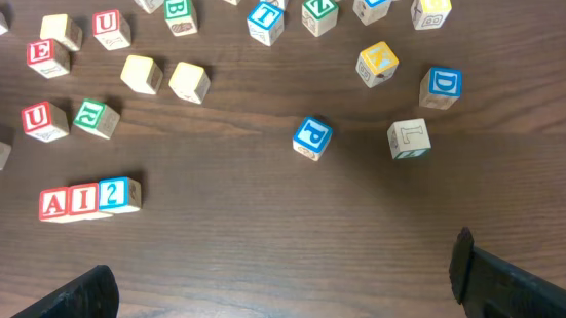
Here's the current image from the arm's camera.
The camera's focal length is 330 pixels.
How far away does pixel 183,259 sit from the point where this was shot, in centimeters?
33.0
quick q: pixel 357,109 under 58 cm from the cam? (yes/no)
Yes.
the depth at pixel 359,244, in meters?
0.326
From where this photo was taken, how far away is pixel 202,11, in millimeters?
409
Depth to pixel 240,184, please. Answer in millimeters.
348
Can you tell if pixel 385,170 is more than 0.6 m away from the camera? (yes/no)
No.
